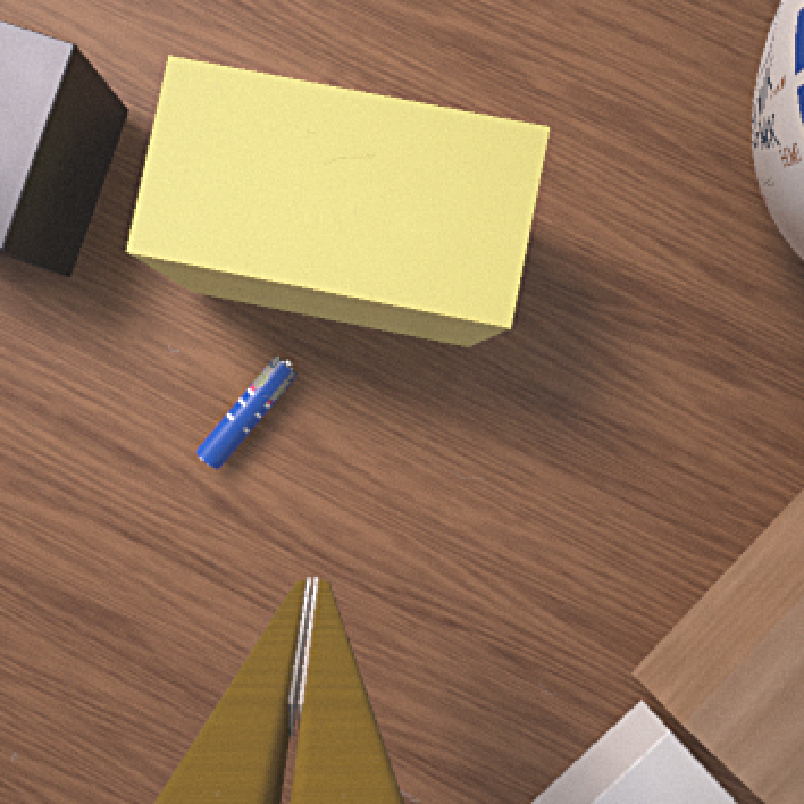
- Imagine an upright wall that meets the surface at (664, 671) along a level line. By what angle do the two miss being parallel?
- ~0°
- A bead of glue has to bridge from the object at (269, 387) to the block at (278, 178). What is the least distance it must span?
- ~1.7 cm
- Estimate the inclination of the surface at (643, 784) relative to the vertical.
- ~90°
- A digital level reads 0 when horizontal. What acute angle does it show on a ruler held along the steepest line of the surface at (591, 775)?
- ~90°
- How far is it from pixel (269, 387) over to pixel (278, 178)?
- ~7.6 cm
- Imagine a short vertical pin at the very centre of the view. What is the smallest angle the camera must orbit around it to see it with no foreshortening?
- ~86°
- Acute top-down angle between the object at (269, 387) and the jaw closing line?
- ~51°
